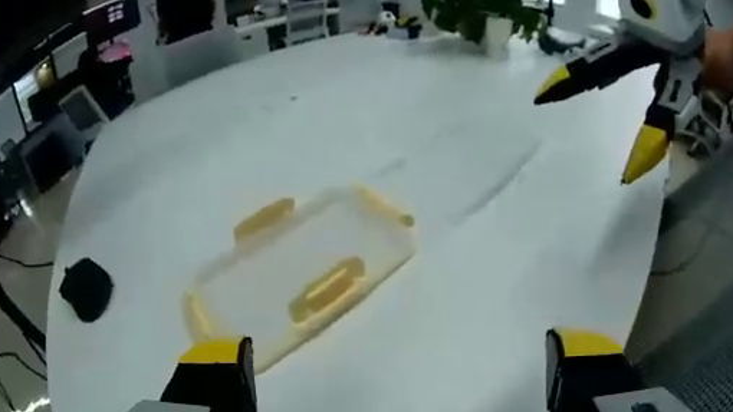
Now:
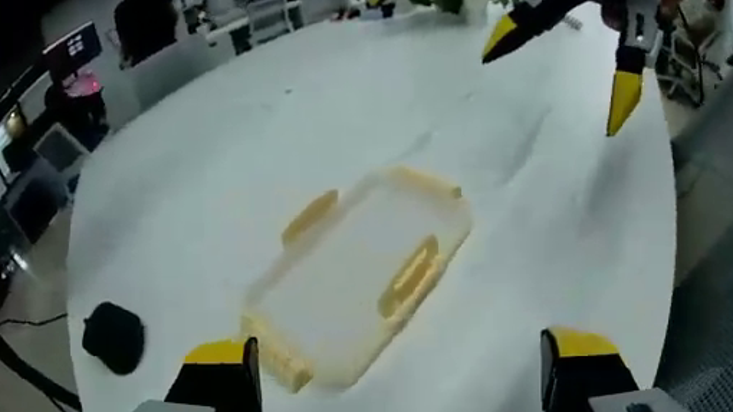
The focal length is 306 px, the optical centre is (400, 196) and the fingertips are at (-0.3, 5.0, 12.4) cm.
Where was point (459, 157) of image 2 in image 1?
[427, 187]
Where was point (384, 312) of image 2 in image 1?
[295, 316]
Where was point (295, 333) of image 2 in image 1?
[226, 318]
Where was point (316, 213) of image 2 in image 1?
[271, 217]
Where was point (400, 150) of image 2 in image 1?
[371, 171]
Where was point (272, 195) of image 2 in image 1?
[246, 194]
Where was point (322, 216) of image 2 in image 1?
[277, 220]
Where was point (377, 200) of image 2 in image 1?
[335, 214]
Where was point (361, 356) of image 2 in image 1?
[269, 354]
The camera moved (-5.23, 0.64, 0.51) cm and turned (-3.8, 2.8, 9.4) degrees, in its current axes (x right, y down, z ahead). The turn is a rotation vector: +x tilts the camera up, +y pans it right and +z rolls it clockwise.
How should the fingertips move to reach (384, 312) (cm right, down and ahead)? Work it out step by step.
Same point in image 1: (295, 316)
Lens distortion: too large to triangulate
Depth by eye ≈ 17.1 cm
Right of the camera ≈ -0.9 cm
Down from the camera ≈ 6.8 cm
Offset = (right, down, depth) - fingertips = (-0.9, 6.8, 17.1) - (-0.3, 5.0, 12.4) = (-0.6, 1.8, 4.7) cm
Between the fingers? no
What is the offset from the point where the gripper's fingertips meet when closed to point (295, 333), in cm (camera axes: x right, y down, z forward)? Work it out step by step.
Same point in image 1: (226, 318)
Lens distortion: too large to triangulate
Depth by eye ≈ 18.6 cm
Right of the camera ≈ -7.2 cm
Down from the camera ≈ 9.4 cm
Offset = (right, down, depth) - fingertips = (-7.2, 9.4, 18.6) - (-0.3, 5.0, 12.4) = (-6.9, 4.4, 6.2) cm
Between the fingers? no
